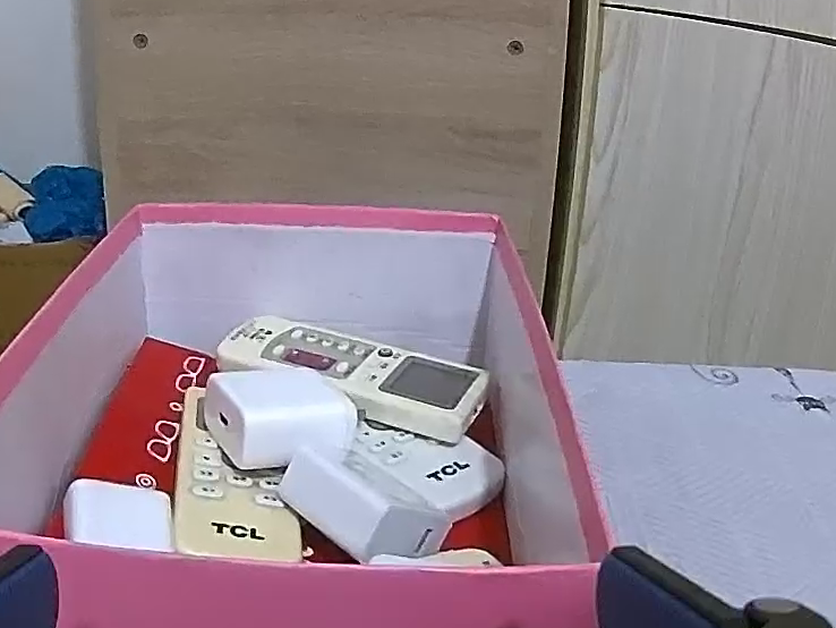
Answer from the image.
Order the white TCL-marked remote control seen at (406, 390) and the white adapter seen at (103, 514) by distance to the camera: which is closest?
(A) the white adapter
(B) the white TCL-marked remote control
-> A
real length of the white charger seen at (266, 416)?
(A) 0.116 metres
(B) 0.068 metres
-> B
